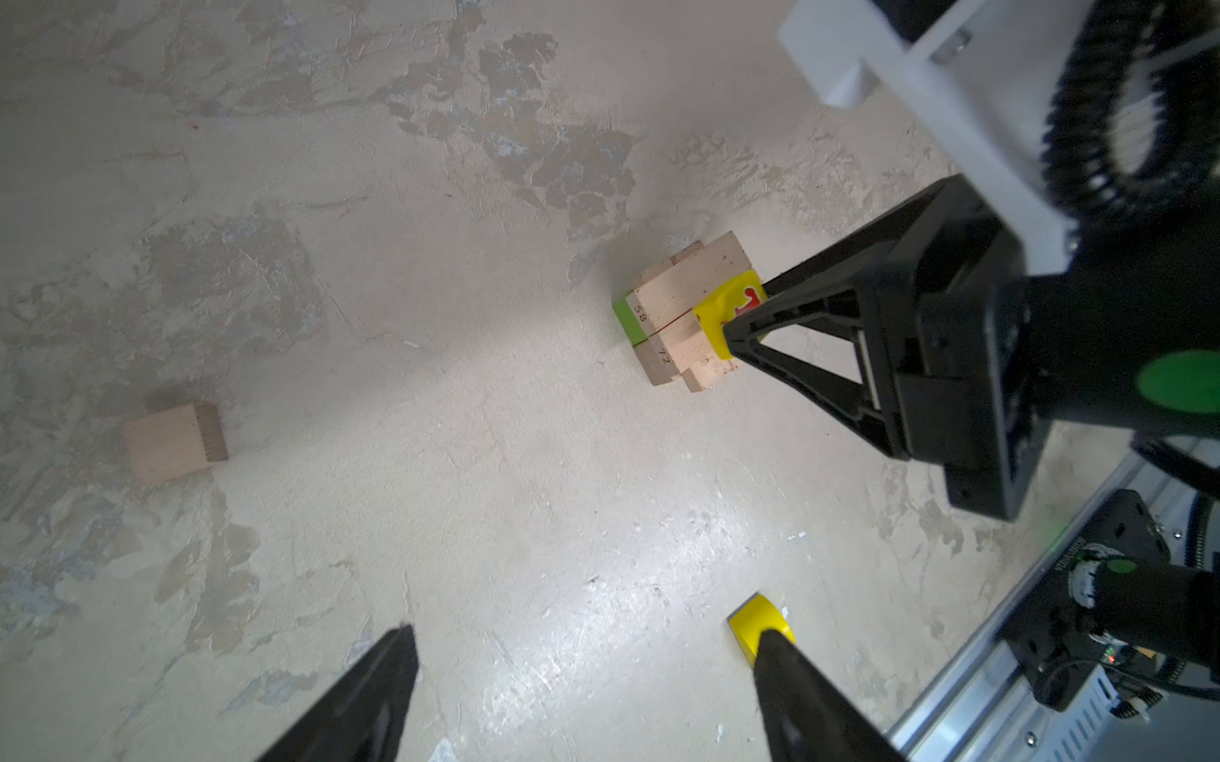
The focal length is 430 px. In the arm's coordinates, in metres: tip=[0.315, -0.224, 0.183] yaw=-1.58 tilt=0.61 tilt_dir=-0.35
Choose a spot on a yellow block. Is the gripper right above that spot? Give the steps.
Yellow block: at (756, 617)
Spot straight below the gripper: (516, 487)
Offset right in the image ≈ 0.155 m
Offset up in the image ≈ -0.083 m
Image right, in the arm's axes = (cos(yaw), sin(yaw)) = (cos(-1.58), sin(-1.58)) = (-0.009, -1.000)
Image up, in the arm's axes = (-sin(yaw), cos(yaw)) = (1.000, -0.009)
Move = offset right × image right + offset up × image up = 0.155 × (-0.009, -1.000) + (-0.083) × (1.000, -0.009) = (-0.084, -0.154) m
Target = tip + move = (0.315, -0.224) + (-0.084, -0.154) = (0.231, -0.378) m
Length of the move = √((-0.084)² + (-0.154)²) = 0.175 m
Lined up (within 0.02 m)? 0.175 ≥ 0.02, so no
